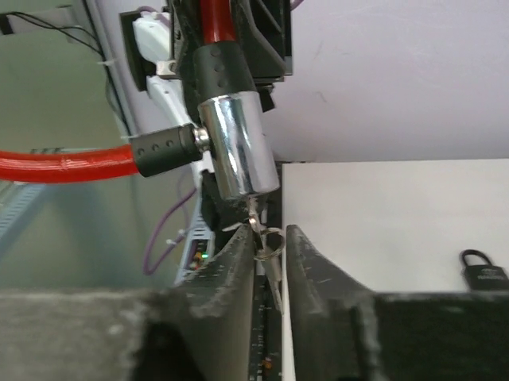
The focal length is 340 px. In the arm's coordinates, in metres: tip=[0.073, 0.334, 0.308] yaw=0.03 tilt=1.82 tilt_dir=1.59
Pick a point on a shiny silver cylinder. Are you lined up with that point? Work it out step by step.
Shiny silver cylinder: pixel (246, 171)
Going straight down, the gripper lands at: (269, 231)
Offset right in the picture ≈ -0.006 m
Offset up in the picture ≈ 0.000 m
Picture right, in the arm's axes = (cos(yaw), sin(yaw)) = (cos(0.03), sin(0.03)) = (1.000, 0.030)
Picture up, in the arm's axes = (-sin(yaw), cos(yaw)) = (-0.030, 1.000)
Move = offset right × picture right + offset up × picture up = -0.006 × (1.000, 0.030) + 0.000 × (-0.030, 1.000) = (-0.006, 0.000) m
New position = tip + move = (0.073, 0.334) + (-0.006, 0.000) = (0.067, 0.334) m
Distance to move = √((-0.006)² + 0.000²) = 0.006 m
Lined up (within 0.02 m)? 0.006 < 0.02, so yes
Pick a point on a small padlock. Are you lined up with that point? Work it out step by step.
Small padlock: pixel (487, 278)
Going straight down, the gripper lands at: (269, 231)
Offset right in the picture ≈ 0.271 m
Offset up in the picture ≈ 0.181 m (as if seen from straight overhead; perspective puts the point's pixel below the landing spot)
Picture right, in the arm's axes = (cos(yaw), sin(yaw)) = (cos(0.03), sin(0.03)) = (1.000, 0.030)
Picture up, in the arm's axes = (-sin(yaw), cos(yaw)) = (-0.030, 1.000)
Move = offset right × picture right + offset up × picture up = 0.271 × (1.000, 0.030) + 0.181 × (-0.030, 1.000) = (0.266, 0.189) m
New position = tip + move = (0.073, 0.334) + (0.266, 0.189) = (0.339, 0.523) m
Distance to move = √(0.266² + 0.189²) = 0.326 m
Lined up (within 0.02 m)? 0.326 ≥ 0.02, so no
